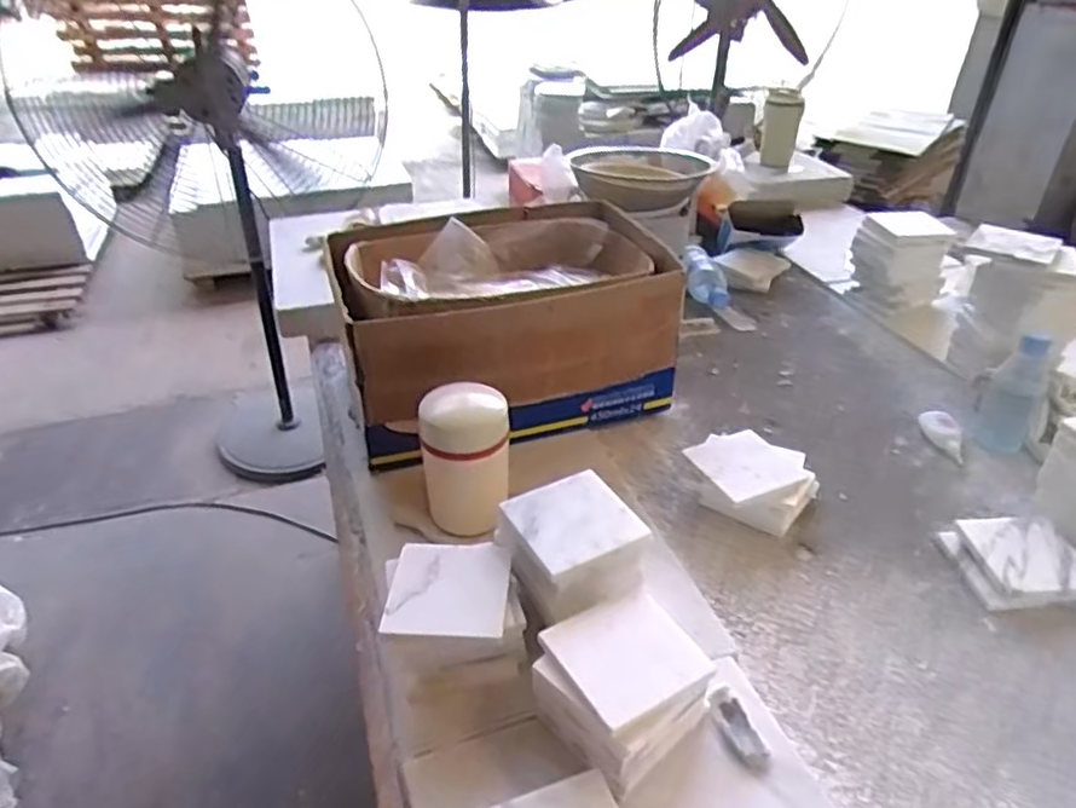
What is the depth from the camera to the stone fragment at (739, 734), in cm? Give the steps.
Edge pixels: (713, 689), (762, 772)
Physical size across the line of sight ≈ 8.0 cm
Size in the image = √((762 - 713)² + (772 - 689)²) = 96 px
Focal length ≈ 750 px
Distance from the camera = focal length × physical size / size in the image = 750 × 8.0 / 96 = 62.5 cm
